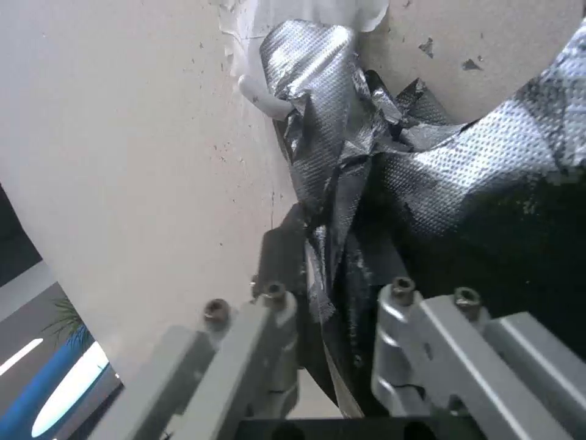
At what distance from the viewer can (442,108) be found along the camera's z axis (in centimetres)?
11.2

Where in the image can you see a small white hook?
[264,103]

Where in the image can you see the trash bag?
[342,201]

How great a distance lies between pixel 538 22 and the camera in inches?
3.59

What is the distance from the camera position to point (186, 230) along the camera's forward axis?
1.010 ft
